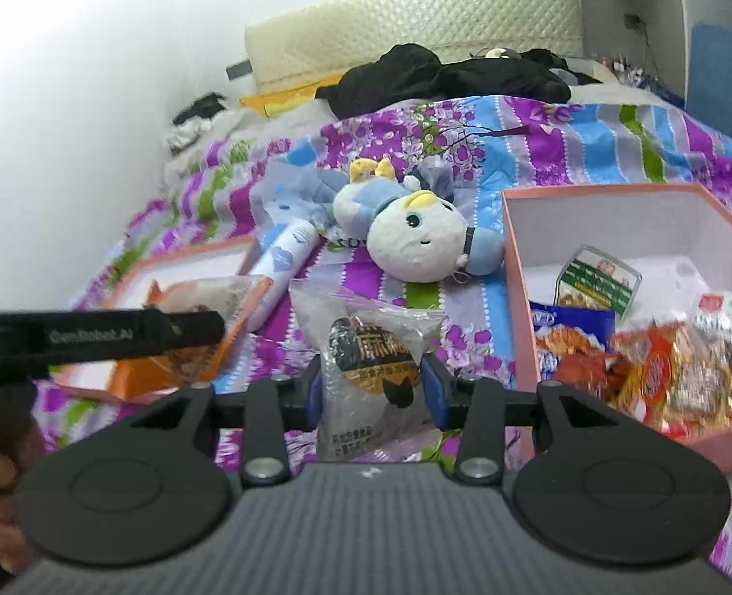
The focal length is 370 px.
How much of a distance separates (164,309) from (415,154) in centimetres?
56.6

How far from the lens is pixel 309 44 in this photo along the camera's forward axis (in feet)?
5.153

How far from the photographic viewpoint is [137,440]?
0.191 feet

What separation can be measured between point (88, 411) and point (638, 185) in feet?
2.684

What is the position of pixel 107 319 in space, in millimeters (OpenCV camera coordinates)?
(-92, 10, 107)

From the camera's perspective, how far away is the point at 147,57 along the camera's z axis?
4.580 feet

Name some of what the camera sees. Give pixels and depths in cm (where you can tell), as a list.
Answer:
- black label (372, 350): 12.9 cm
- pink box (517, 285)

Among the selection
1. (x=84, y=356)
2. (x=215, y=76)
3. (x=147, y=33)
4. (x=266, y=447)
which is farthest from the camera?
(x=215, y=76)

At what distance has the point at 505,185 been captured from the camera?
0.614 metres

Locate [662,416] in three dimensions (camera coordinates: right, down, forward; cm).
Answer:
(25.9, 11.1, 23.1)

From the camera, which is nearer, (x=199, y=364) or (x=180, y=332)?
(x=180, y=332)

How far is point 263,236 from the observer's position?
0.689 m

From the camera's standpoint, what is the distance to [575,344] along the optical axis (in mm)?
312

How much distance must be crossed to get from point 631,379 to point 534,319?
0.389 feet

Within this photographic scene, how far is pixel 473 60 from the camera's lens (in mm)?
954

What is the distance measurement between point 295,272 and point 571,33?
191.4 cm

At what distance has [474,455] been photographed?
6.2cm

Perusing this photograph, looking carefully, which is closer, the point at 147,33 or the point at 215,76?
the point at 147,33
